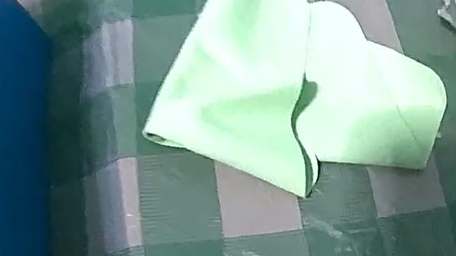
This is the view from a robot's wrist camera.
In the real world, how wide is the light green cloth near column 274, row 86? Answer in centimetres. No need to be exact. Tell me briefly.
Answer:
11 cm
